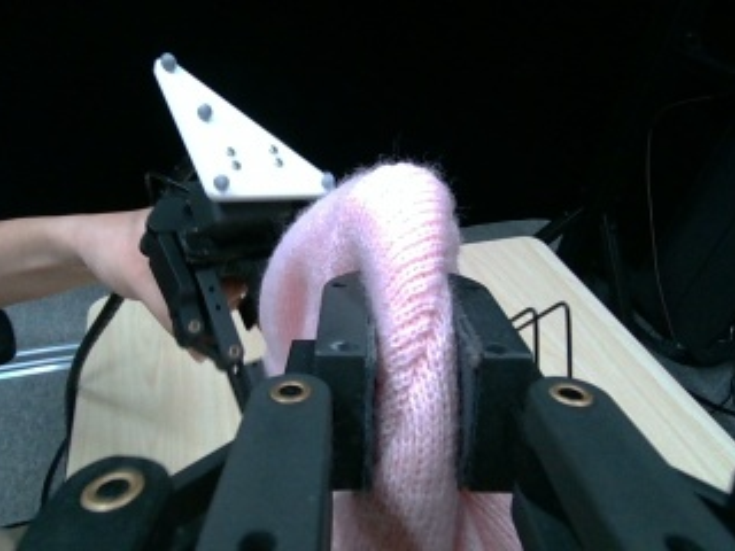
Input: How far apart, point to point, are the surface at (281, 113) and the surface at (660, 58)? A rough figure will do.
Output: 938 mm.
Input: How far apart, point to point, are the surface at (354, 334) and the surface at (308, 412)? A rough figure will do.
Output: 19 mm.
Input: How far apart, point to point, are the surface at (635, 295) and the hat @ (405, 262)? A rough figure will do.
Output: 1731 mm.
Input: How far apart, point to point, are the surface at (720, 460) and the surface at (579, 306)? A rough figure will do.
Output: 216 mm.
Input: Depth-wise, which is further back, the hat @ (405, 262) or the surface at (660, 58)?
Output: The surface at (660, 58).
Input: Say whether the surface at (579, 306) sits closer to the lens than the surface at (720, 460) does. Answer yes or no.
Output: No.
